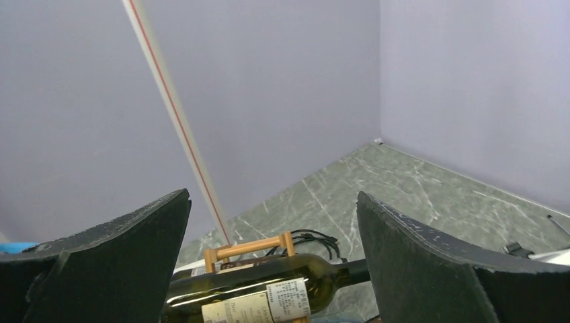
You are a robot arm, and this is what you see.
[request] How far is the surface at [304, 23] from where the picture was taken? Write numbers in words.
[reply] seventy-six centimetres
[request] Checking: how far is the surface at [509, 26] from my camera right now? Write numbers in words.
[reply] sixty-three centimetres
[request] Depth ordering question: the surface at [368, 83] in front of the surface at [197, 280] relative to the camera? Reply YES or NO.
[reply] NO
